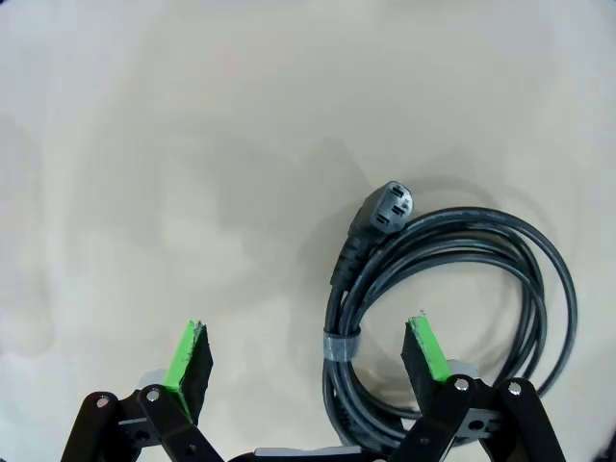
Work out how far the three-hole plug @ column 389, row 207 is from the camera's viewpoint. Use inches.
5.8
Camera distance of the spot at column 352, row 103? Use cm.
17.4
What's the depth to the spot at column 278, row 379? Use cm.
21.7
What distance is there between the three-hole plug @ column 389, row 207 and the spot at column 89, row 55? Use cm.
20.6
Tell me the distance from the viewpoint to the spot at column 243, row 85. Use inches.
6.9
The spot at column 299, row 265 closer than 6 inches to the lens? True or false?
false
